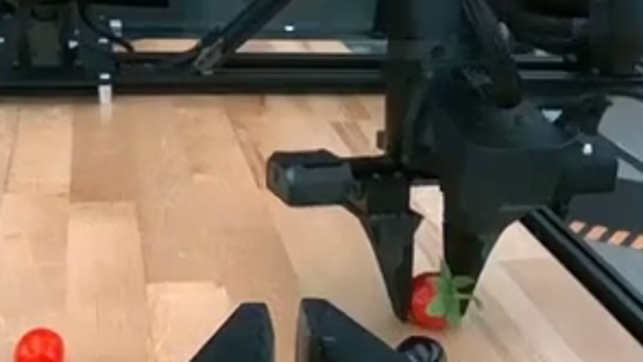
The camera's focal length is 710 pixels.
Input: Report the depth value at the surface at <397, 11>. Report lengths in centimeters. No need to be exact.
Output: Around 37 centimeters.
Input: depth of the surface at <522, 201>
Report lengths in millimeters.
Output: Approximately 349 millimeters.
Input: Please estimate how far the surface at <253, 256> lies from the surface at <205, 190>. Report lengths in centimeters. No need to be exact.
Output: roughly 9 centimeters
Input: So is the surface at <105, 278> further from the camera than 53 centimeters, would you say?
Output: nope
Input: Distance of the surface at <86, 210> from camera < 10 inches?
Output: nope
